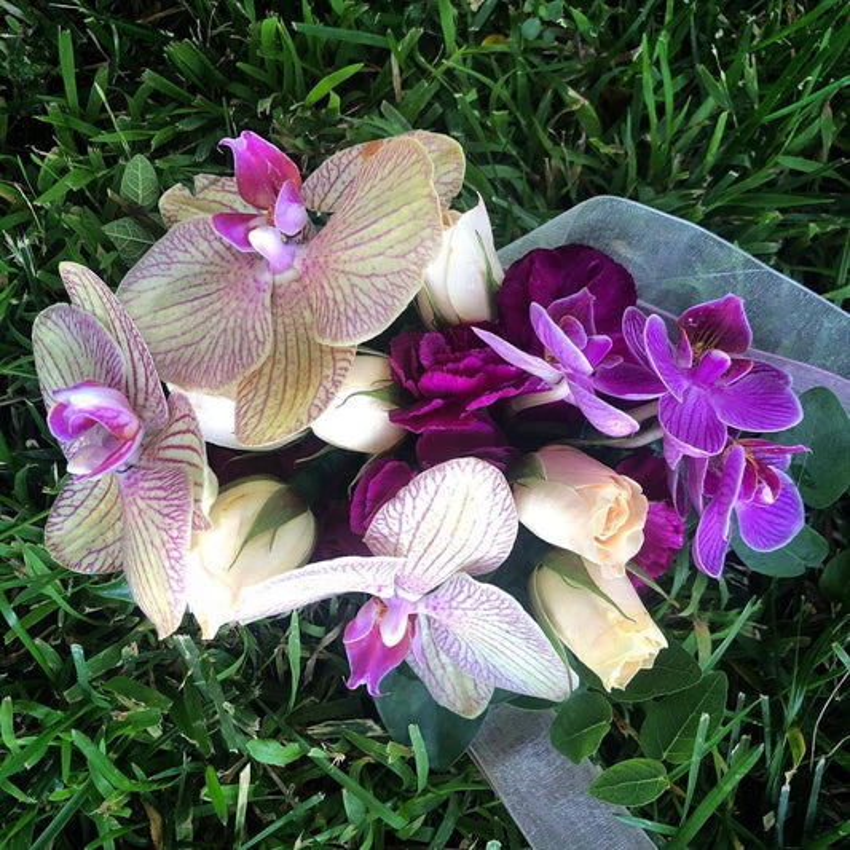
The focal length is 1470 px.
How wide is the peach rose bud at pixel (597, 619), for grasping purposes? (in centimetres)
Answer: 2.2 centimetres
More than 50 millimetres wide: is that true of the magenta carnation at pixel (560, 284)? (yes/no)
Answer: No
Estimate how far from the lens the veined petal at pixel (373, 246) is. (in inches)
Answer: 13.8 inches
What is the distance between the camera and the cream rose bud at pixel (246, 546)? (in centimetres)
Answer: 36.4 centimetres
